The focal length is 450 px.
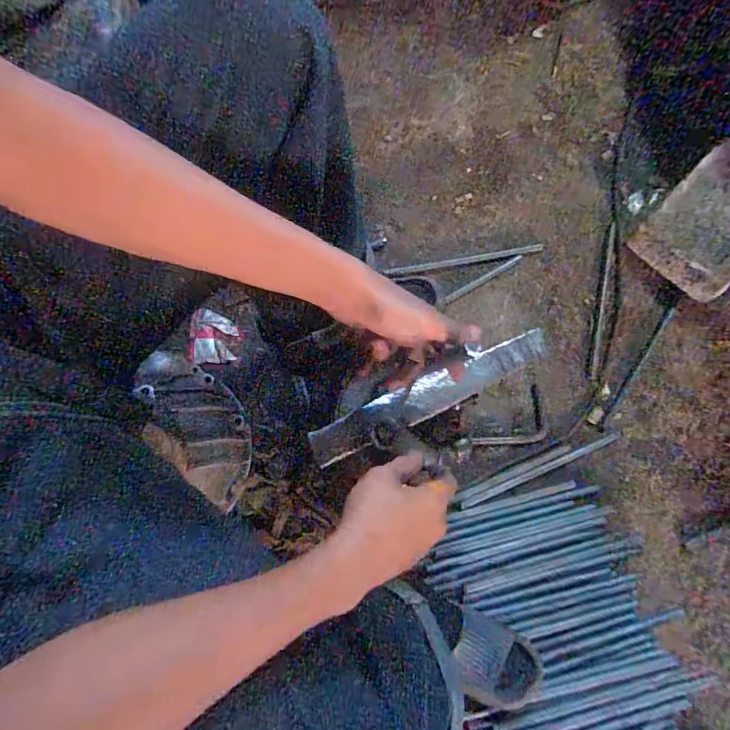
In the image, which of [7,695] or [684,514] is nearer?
[7,695]

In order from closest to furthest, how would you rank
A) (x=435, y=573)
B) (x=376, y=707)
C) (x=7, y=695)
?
(x=7, y=695) → (x=376, y=707) → (x=435, y=573)

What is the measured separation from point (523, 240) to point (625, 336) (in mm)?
284

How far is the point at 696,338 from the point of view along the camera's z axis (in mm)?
908

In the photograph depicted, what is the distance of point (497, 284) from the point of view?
0.918 metres

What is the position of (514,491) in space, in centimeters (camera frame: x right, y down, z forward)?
(27.8, 23.6, 83.5)

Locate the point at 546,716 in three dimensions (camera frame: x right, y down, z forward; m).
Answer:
(0.278, 0.537, 0.685)

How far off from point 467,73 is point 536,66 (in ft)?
0.555

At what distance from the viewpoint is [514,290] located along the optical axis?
918mm

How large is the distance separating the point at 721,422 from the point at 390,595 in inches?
28.66

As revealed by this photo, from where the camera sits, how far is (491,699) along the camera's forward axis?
648mm

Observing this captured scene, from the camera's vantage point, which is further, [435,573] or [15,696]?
[435,573]

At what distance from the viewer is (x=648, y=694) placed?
714mm

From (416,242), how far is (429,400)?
1.687 ft

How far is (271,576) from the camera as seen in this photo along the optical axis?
0.320m

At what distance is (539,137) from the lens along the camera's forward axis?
1009 millimetres

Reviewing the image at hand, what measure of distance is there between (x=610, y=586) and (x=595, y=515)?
117 mm

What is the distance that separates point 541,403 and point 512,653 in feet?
1.411

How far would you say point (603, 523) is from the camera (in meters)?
0.821

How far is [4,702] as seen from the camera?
24.0 centimetres

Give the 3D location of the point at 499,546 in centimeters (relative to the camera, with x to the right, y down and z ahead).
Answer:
(23.8, 32.3, 79.6)

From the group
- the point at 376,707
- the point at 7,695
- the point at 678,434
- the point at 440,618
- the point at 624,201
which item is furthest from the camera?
the point at 624,201
